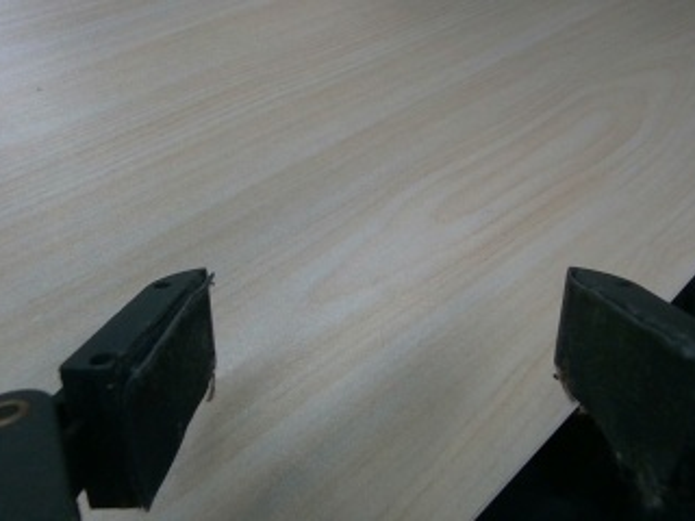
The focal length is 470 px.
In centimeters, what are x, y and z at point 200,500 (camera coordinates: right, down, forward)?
(-3.2, 5.2, 10.1)

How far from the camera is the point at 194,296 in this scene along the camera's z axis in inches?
3.32

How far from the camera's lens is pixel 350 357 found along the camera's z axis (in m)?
0.122

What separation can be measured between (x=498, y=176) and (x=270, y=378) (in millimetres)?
103

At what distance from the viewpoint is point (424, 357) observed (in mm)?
125

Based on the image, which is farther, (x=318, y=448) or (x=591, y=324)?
(x=318, y=448)

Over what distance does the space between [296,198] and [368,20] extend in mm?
104

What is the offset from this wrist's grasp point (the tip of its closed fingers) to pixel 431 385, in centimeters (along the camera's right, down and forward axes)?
(1.1, 2.6, 0.8)

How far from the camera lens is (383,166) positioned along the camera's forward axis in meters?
0.159

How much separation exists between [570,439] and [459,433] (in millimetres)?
28

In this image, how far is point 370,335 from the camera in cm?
12.6

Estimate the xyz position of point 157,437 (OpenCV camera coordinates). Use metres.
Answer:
(-0.029, 0.027, 0.070)

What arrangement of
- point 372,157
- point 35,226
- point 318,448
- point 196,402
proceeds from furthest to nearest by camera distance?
point 372,157, point 35,226, point 318,448, point 196,402

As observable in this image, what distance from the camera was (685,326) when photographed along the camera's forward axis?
6.7cm

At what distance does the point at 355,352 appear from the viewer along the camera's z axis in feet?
0.403

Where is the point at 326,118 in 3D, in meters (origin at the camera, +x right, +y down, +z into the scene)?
(-0.007, -0.051, 0.168)

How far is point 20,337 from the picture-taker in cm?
11.4

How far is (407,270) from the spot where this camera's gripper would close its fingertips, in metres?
0.027

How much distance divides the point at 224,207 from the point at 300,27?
9.7cm

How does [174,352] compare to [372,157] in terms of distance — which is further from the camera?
[372,157]

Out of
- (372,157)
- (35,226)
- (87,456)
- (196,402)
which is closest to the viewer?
(87,456)

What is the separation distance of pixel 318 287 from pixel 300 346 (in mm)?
18

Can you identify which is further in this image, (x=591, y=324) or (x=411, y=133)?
(x=411, y=133)

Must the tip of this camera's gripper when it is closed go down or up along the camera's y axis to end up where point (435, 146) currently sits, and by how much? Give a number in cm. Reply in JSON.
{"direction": "up", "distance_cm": 4.7}

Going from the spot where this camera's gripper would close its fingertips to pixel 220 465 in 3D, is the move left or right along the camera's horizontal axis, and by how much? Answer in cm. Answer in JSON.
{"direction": "left", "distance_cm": 3.9}

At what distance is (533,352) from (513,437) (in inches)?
0.97

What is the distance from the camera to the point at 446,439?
0.114 m
